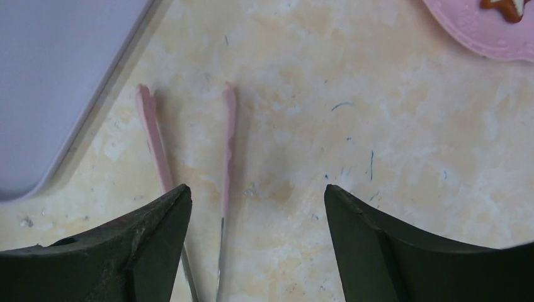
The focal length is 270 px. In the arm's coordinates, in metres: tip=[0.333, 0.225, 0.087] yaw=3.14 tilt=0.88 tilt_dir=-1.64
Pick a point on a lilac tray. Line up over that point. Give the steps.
Lilac tray: pixel (65, 37)
Where the gripper would land: (254, 179)
Error right in the image ≈ -0.140 m
Error up in the image ≈ 0.106 m
Image right, in the arm's axes = (cos(yaw), sin(yaw)) = (cos(3.14), sin(3.14)) = (-1.000, 0.002)
Image up, in the arm's axes = (-sin(yaw), cos(yaw)) = (-0.002, -1.000)
Move = error right × image right + error up × image up = -0.140 × (-1.000, 0.002) + 0.106 × (-0.002, -1.000) = (0.140, -0.106) m
Goal = tip + move = (0.333, 0.225) + (0.140, -0.106) = (0.473, 0.119) m
Length of the move = √(0.140² + (-0.106)²) = 0.176 m
Already lined up (within 0.02 m)? 0.176 ≥ 0.02, so no
